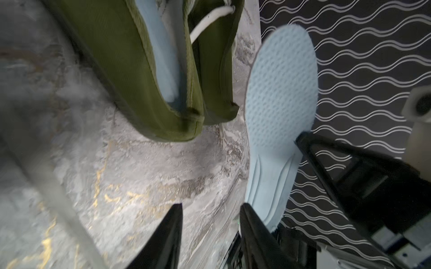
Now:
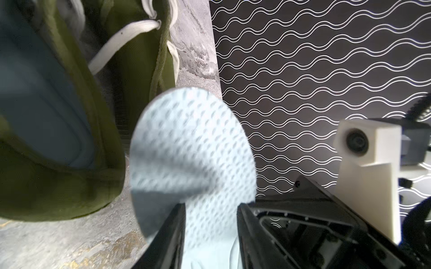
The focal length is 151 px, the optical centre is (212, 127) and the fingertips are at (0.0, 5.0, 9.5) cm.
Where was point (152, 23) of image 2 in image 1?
[228, 8]
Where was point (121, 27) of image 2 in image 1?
[208, 12]
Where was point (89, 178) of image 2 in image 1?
[183, 118]
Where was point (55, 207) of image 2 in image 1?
[165, 129]
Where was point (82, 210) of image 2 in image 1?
[180, 136]
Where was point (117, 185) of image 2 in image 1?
[200, 125]
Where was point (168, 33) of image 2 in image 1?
[240, 15]
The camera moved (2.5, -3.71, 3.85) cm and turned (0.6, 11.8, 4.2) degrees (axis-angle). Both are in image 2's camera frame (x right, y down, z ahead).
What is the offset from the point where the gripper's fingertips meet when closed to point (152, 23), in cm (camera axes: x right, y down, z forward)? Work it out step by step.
In image 1: (228, 8)
Lens distortion: small
Without the rotation = (228, 8) rotated by (-0.6, -11.8, -4.2) degrees = (188, 10)
Parallax in x = 188 - 152 = 36 px
Pixels from centre = 188 - 212 = -24 px
Depth = (focal length · move right - pixels from centre · move ahead) / parallax = (151 · 2.5 - (-24) · 3.85) / 36 = (377.5 - (-92.4)) / 36 = 469.9 / 36 = 13.1 cm
Right of the camera ≈ -5.2 cm
Down from the camera ≈ -8.5 cm
Offset = (right, down, depth) - fingertips = (-5.2, -8.5, 13.1) - (0.0, 5.0, 9.5) = (-5.2, -13.5, 3.6) cm
If I closed now, would that point be between the fingertips? no
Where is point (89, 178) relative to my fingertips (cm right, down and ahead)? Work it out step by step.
In image 1: (183, 118)
Lens distortion: small
Without the rotation = (183, 118) rotated by (-0.6, -11.8, -4.2) degrees = (148, 123)
Parallax in x = 148 - 89 = 59 px
Pixels from centre = 148 - 212 = -64 px
Depth = (focal length · move right - pixels from centre · move ahead) / parallax = (151 · 2.5 - (-64) · 3.85) / 59 = (377.5 - (-246.4)) / 59 = 623.9 / 59 = 10.6 cm
Right of the camera ≈ -8.7 cm
Down from the camera ≈ 3.4 cm
Offset = (right, down, depth) - fingertips = (-8.7, 3.4, 10.6) - (0.0, 5.0, 9.5) = (-8.7, -1.6, 1.1) cm
If I closed now, would that point be between the fingertips? no
